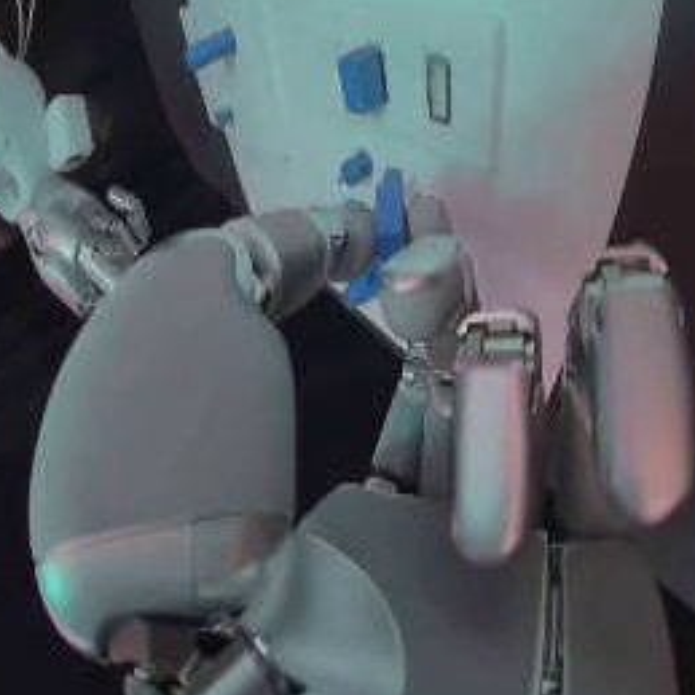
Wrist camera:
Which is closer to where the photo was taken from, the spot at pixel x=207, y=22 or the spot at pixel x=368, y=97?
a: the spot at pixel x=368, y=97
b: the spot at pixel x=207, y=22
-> a
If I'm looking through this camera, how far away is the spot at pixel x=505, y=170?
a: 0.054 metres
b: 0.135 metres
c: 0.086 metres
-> b
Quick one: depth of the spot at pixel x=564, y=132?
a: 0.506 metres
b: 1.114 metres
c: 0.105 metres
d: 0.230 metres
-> c
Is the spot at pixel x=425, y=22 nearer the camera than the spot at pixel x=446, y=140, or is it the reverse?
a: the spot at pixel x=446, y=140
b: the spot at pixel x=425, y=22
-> b
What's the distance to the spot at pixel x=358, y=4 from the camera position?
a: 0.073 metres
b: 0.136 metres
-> b
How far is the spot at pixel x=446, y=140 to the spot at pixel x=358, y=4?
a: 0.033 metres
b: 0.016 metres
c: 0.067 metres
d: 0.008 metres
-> c
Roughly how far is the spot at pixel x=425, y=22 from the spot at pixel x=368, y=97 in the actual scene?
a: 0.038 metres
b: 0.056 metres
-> a
